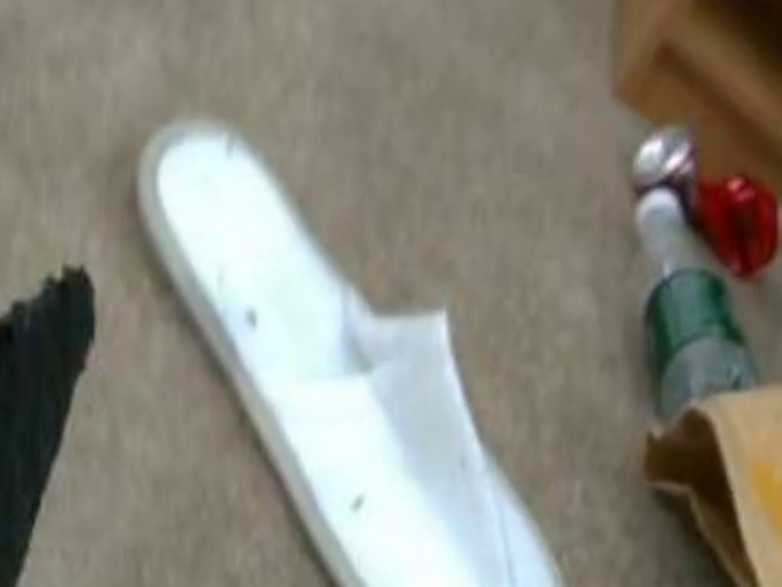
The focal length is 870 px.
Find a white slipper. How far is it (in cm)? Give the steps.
Location: (420, 530)
Opposite edges: (276, 466), (456, 370)
Size in pixels = sqrt((456 - 276)^2 + (466 - 370)^2) = 204 px
Physical size: about 8.7 cm
Distance = focal length * physical size / size in pixels = 870 * 8.7 / 204 = 37.1 cm
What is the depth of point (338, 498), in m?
0.369
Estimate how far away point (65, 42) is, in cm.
45.5
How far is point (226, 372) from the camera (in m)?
0.391
